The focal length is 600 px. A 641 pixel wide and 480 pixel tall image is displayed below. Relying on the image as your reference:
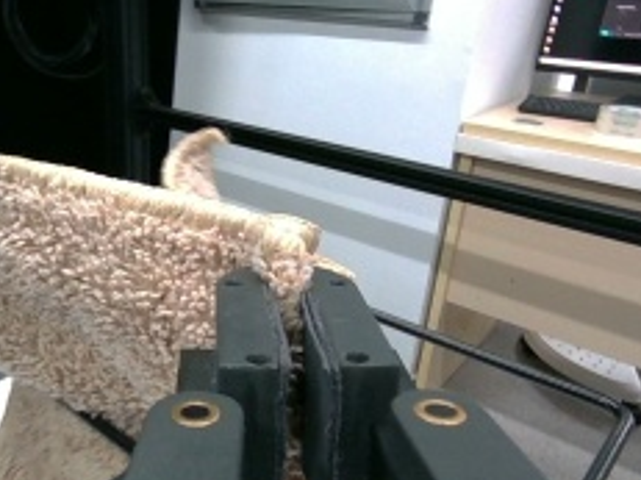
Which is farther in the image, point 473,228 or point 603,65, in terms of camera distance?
point 603,65

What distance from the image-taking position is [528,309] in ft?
4.438

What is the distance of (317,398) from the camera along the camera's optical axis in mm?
85

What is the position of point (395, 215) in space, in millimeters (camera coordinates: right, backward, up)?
(163, -1413, 54)

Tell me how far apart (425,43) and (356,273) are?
21.46 inches

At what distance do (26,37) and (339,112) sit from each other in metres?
0.723

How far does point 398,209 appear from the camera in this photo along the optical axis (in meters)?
1.408

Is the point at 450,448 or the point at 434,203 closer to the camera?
the point at 450,448

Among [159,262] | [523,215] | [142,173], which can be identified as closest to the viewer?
[159,262]

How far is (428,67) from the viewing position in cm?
127.7

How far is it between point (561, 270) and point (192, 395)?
1320mm

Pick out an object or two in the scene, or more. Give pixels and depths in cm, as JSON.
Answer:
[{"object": "folded hem", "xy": [112, 278], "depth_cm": 12.6}]

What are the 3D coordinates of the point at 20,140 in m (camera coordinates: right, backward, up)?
(-0.720, -1.373, 0.243)

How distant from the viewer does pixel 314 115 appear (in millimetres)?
1438

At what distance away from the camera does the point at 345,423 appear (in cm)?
7.9

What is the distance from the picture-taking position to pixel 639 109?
48.88 inches

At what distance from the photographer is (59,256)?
0.131 m

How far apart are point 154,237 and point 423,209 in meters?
1.280
